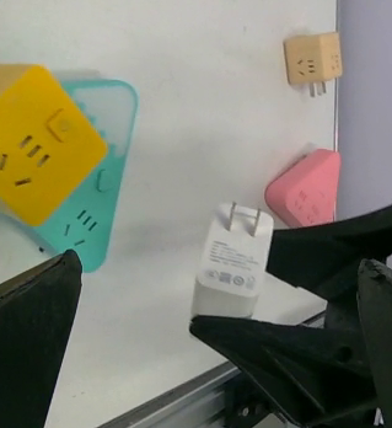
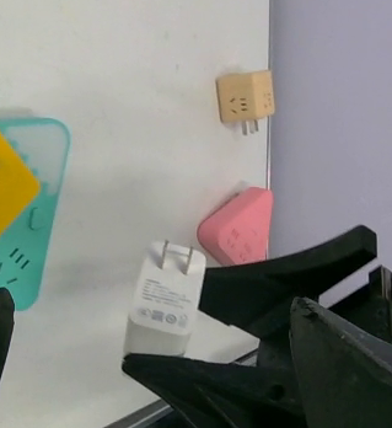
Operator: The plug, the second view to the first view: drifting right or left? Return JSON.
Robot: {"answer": "right"}
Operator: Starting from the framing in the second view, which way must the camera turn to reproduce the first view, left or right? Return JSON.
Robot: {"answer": "left"}
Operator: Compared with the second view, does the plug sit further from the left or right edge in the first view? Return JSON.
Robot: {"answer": "left"}
